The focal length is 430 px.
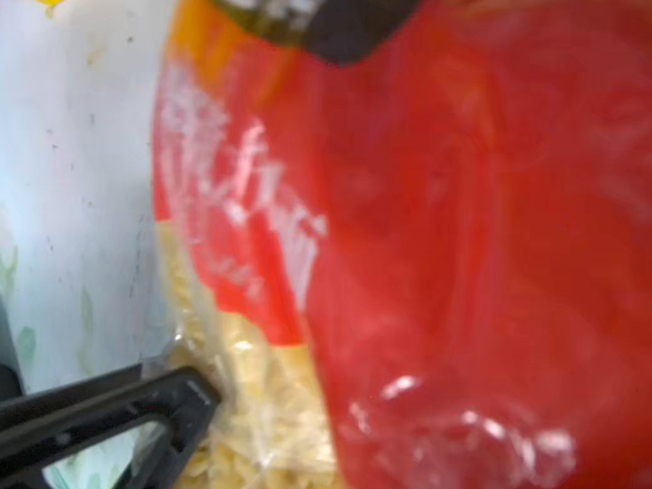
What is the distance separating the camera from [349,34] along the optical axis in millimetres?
66

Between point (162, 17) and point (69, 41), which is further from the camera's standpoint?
point (69, 41)

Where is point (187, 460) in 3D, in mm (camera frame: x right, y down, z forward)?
(-37, 58, 135)

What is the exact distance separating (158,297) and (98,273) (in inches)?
2.58

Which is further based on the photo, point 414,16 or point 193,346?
point 193,346

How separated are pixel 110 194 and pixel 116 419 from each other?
0.16 m

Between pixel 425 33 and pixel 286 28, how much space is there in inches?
0.89

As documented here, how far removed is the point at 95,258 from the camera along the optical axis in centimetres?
28.4

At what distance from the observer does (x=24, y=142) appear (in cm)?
34.6

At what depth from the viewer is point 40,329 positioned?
35.5cm

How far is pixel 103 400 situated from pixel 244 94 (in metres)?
0.09

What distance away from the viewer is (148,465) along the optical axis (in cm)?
13.8

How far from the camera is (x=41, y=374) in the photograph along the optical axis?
0.36 meters

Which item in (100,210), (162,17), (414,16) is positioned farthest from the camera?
(100,210)

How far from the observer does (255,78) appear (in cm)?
7.3

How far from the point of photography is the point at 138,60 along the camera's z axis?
232 mm

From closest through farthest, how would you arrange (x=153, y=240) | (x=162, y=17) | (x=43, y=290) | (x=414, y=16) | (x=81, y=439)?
1. (x=414, y=16)
2. (x=81, y=439)
3. (x=162, y=17)
4. (x=153, y=240)
5. (x=43, y=290)

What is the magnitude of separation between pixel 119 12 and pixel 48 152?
11.5 cm

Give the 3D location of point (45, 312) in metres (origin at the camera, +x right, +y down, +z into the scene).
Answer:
(-0.180, 0.044, 0.347)

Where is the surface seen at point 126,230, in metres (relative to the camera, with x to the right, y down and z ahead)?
(-0.097, -0.006, 0.255)

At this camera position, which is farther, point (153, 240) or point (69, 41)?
point (69, 41)

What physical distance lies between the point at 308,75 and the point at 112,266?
9.16 inches

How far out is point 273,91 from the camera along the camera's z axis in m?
0.07
